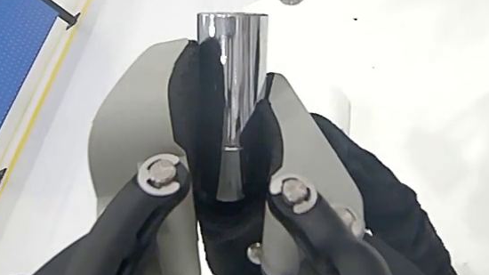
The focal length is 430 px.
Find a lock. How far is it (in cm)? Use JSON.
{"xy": [232, 42], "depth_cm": 10.8}
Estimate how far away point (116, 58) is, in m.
2.61
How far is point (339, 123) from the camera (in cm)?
46.6
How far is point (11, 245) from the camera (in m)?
2.21
